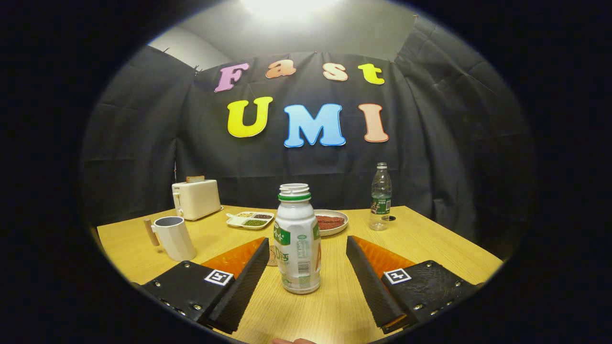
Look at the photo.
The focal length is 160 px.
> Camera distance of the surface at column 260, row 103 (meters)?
It's 0.823 m away.
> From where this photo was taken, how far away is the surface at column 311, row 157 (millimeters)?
About 826 mm.
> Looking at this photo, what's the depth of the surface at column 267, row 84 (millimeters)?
Somewhere near 818 mm.
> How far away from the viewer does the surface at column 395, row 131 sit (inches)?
Looks like 31.1 in.
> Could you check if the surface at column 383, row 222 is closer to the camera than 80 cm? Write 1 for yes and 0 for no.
1
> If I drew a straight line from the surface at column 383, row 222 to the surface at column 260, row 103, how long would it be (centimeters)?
Estimated: 94.2 cm.
